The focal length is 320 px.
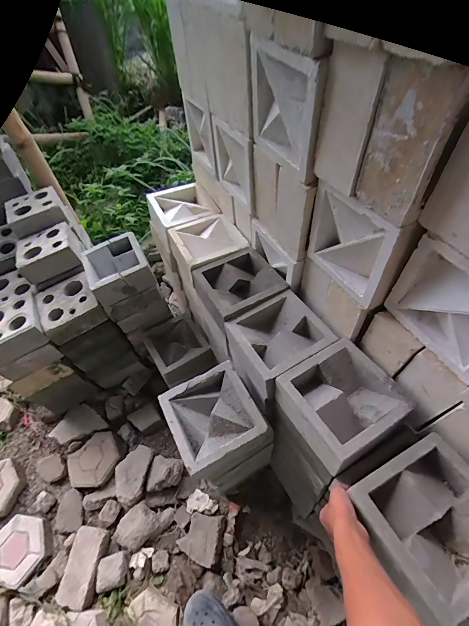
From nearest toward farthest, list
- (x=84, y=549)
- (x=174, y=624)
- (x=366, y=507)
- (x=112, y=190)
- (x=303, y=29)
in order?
(x=303, y=29) → (x=366, y=507) → (x=174, y=624) → (x=84, y=549) → (x=112, y=190)

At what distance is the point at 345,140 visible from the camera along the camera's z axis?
1.771ft

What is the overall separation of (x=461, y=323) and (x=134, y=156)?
197.9cm

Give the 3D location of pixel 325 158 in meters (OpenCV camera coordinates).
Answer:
(0.180, -0.305, 0.633)

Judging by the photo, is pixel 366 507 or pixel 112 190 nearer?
pixel 366 507

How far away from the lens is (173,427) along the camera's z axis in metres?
0.746

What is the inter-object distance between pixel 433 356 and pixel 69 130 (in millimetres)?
2274

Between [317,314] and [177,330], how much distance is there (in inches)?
23.99

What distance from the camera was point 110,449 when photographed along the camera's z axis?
49.60 inches

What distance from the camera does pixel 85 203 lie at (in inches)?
72.08

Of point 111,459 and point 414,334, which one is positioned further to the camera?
point 111,459

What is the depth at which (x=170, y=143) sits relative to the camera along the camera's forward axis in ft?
6.644

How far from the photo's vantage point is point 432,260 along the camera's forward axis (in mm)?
516

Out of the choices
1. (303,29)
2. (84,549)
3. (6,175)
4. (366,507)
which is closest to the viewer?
(303,29)

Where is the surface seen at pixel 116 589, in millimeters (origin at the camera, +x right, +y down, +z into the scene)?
(-388, 903, 1045)

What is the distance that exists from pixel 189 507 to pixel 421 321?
104.6 centimetres

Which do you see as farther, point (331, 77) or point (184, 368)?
point (184, 368)

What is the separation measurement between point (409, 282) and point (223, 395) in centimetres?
49.2

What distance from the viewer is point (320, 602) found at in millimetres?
983

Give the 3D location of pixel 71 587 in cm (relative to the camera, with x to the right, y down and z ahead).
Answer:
(-53.6, 89.9, 104.7)

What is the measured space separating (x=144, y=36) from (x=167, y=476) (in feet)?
8.769

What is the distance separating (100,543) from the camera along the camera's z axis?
1.102m

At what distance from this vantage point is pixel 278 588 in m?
1.031
